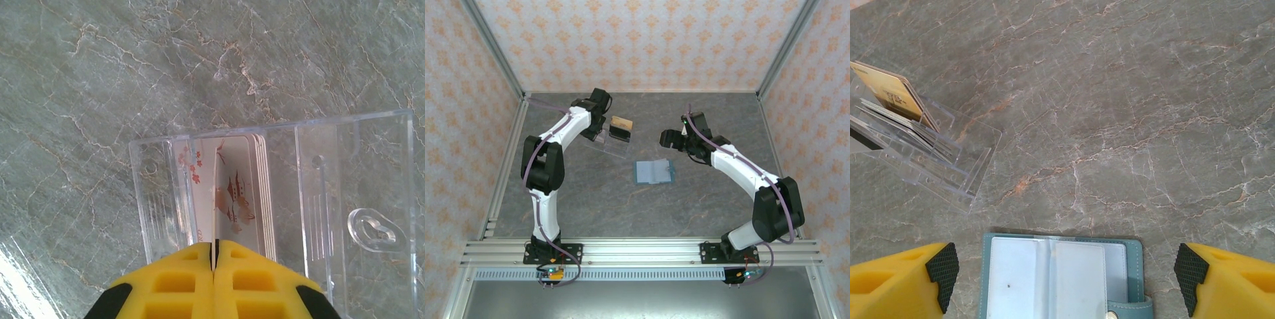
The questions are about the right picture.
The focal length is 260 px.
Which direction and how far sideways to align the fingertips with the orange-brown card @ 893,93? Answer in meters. Probably 0.148 m to the left.
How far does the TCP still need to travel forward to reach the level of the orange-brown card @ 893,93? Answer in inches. 6.1 in.
